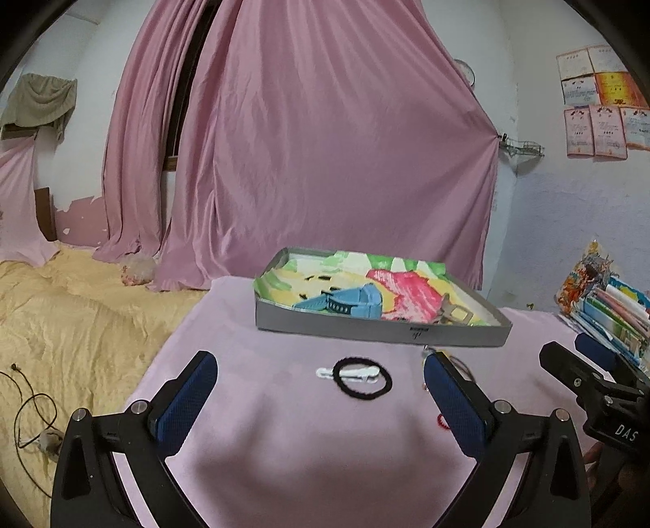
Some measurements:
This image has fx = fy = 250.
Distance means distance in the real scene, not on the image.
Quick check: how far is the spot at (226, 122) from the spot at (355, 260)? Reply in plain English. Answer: The Euclidean distance from the spot at (226, 122) to the spot at (355, 260) measures 86.9 cm.
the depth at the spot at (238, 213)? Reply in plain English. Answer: The camera sees the spot at (238, 213) at a depth of 94.6 cm.
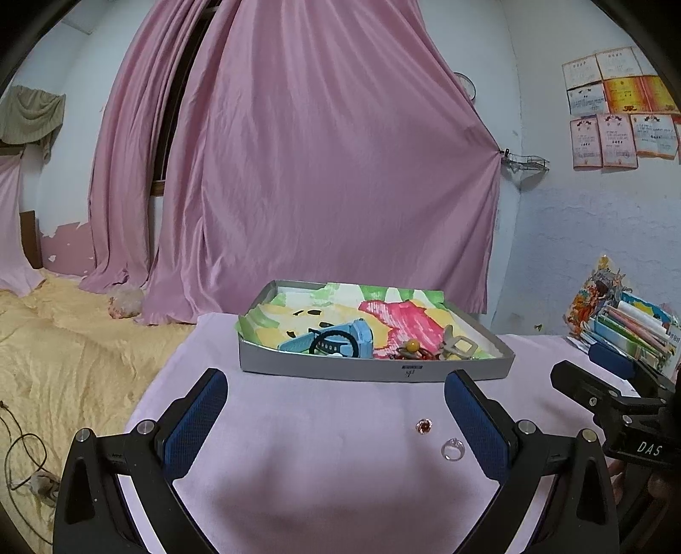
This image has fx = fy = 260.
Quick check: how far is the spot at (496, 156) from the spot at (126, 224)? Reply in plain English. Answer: The Euclidean distance from the spot at (496, 156) to the spot at (126, 224) measures 198.8 cm.
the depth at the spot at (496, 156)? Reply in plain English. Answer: The camera sees the spot at (496, 156) at a depth of 102.0 cm.
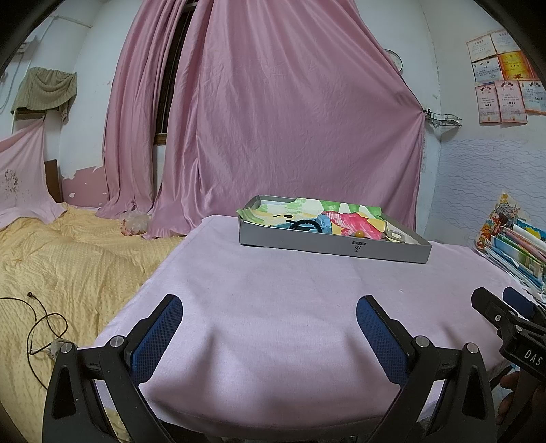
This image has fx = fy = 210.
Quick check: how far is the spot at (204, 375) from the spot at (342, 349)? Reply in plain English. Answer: The Euclidean distance from the spot at (204, 375) to the spot at (342, 349) measures 10.5 cm.
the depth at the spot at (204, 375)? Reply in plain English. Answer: The camera sees the spot at (204, 375) at a depth of 11.2 cm.
